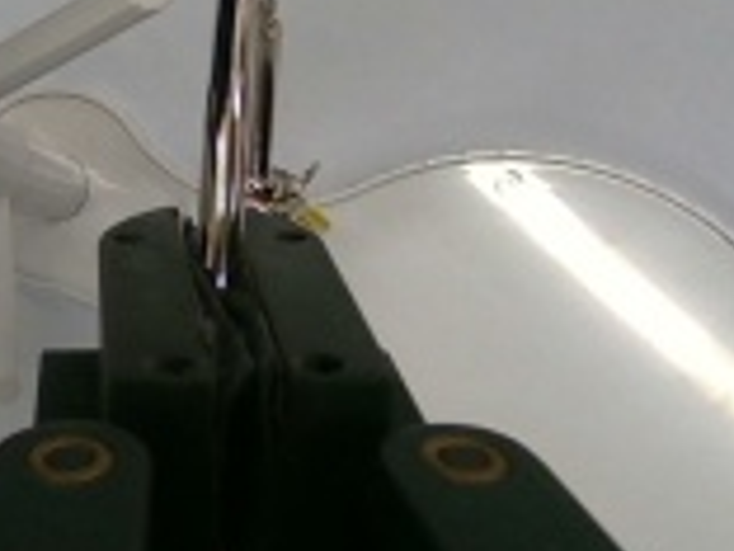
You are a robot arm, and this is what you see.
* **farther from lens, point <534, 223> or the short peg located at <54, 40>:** Point <534, 223>.
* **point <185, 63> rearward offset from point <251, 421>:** 20.6 cm.
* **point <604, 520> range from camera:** 29.8 cm.
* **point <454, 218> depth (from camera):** 29.6 cm.
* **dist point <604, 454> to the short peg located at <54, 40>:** 20.5 cm.
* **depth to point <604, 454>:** 29.8 cm.
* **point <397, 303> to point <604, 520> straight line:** 7.8 cm.
